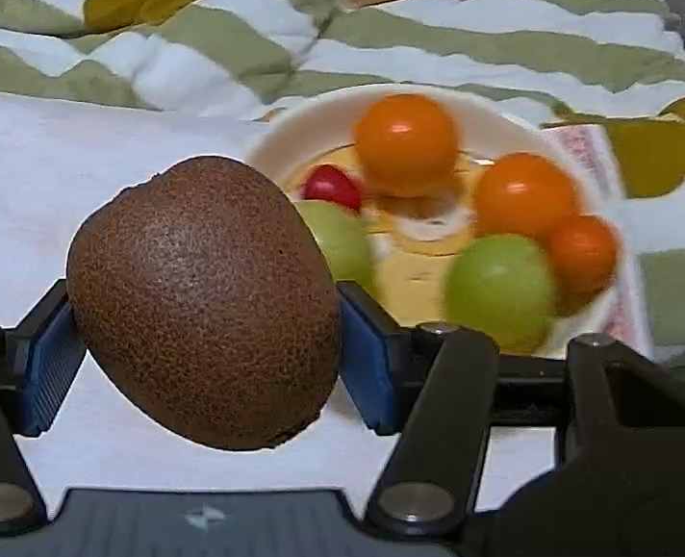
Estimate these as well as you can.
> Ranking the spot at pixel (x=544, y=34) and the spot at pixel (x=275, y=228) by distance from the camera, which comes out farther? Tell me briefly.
Farther: the spot at pixel (x=544, y=34)
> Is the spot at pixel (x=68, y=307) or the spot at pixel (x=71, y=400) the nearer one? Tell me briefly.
Going with the spot at pixel (x=68, y=307).
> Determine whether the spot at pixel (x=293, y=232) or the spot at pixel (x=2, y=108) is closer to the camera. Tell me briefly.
The spot at pixel (x=293, y=232) is closest.
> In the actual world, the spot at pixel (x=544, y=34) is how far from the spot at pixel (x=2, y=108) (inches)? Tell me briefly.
Estimated: 25.9 inches.
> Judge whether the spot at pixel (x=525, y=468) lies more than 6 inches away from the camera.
Yes.
